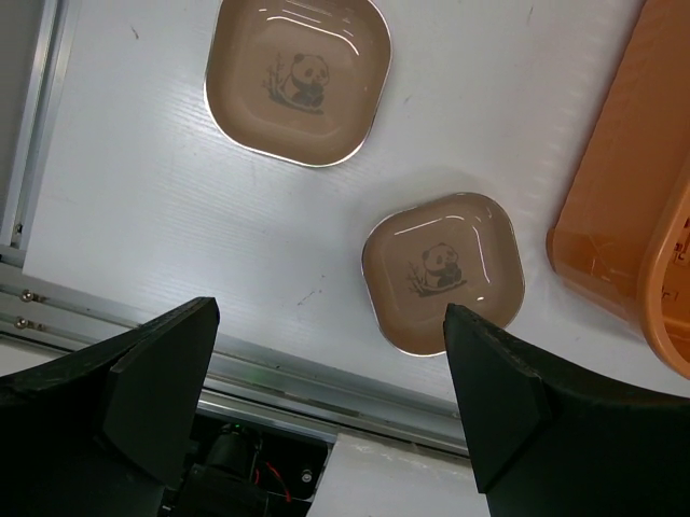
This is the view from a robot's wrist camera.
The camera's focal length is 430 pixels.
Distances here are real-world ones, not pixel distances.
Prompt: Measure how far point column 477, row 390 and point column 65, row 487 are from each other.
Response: 9.1 cm.

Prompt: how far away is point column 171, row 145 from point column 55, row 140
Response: 10.3 cm.

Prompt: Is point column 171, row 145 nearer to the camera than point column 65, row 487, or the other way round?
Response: Point column 65, row 487.

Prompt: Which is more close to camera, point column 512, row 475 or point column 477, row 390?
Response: Point column 512, row 475.

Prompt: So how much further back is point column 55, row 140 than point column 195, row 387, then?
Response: 24.4 cm.

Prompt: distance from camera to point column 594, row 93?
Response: 39.6 cm.

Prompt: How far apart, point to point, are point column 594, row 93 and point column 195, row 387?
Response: 43.5 cm.

